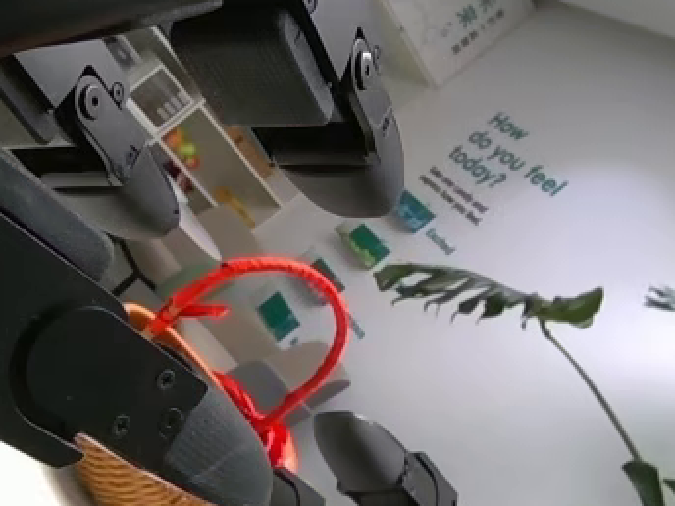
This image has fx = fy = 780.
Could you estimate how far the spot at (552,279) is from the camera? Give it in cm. 305.2
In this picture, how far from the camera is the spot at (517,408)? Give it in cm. 281.5
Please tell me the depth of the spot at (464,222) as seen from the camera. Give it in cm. 345.0
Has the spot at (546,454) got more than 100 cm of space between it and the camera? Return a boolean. true
